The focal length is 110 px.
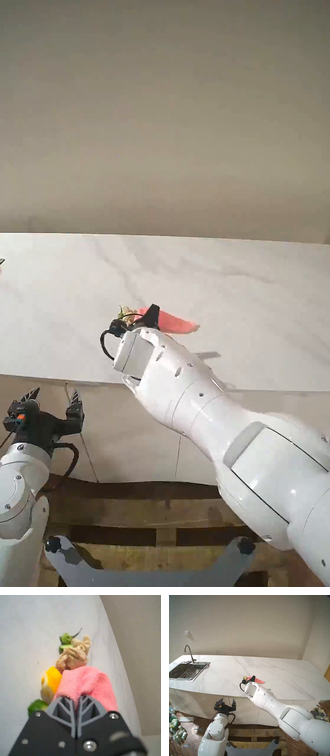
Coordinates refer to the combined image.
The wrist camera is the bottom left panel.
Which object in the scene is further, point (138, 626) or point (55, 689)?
point (138, 626)

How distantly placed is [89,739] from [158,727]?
1321 mm

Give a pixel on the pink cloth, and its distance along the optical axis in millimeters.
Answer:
(83, 681), 123 millimeters

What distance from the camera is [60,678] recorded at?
0.121m

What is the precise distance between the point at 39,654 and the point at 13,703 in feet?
0.194

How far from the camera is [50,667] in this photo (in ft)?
0.425

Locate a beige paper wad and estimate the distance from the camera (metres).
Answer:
(73,655), 0.136 metres

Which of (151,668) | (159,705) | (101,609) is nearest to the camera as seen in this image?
(101,609)

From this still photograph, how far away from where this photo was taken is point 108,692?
0.409ft

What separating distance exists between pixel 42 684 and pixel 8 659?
0.042 m

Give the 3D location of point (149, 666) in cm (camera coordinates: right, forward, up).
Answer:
(53.6, 79.5, 6.5)

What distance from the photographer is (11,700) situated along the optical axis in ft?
0.275

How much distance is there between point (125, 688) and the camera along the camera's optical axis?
0.559 meters

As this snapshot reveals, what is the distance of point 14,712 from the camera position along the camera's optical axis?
0.084 m

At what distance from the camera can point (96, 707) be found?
0.085m

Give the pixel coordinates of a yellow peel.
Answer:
(50,683)

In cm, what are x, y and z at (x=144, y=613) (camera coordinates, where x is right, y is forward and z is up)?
(45.0, 64.8, 42.3)

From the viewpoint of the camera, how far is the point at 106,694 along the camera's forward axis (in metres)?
0.122

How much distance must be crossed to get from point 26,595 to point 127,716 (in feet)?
1.723

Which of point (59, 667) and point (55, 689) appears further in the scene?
point (59, 667)
